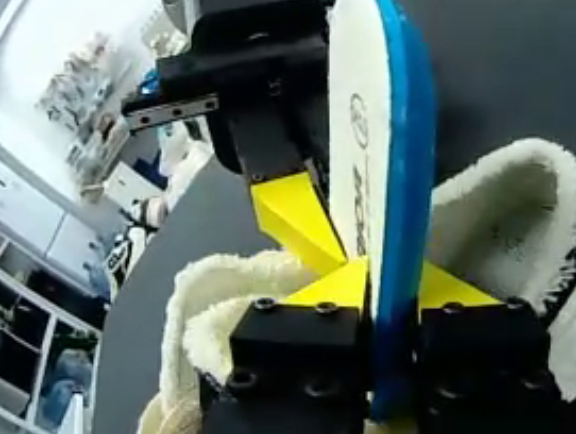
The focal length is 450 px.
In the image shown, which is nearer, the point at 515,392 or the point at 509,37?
the point at 515,392

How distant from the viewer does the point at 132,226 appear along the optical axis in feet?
4.926

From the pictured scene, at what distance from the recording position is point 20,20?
3.721m

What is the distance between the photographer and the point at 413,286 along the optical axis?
9.0 cm

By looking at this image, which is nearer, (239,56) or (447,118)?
(239,56)

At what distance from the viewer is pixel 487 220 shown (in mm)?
132

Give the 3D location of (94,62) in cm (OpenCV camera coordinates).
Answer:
(-210.7, -145.0, 424.8)

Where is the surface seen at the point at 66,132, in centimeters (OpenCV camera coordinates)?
(-242.5, -73.2, 441.0)

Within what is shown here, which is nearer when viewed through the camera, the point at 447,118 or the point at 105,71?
the point at 447,118

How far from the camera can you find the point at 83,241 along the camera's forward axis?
399.8 cm

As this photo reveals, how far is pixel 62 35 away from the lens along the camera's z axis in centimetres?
397.6

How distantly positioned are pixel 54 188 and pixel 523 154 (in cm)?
471.5

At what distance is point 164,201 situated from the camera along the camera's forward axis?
1.477 m

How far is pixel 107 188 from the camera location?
361.7 centimetres

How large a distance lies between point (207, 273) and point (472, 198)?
0.289 feet

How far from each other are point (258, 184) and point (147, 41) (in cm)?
469.7

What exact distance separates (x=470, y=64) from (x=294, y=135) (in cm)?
14.6

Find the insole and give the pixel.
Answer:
[375,132]
